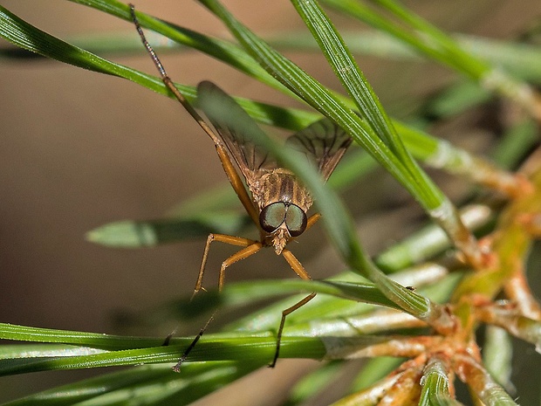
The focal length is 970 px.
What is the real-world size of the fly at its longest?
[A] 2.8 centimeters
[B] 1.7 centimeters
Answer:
[B] 1.7 centimeters
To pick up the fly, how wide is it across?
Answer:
0.7 centimeters
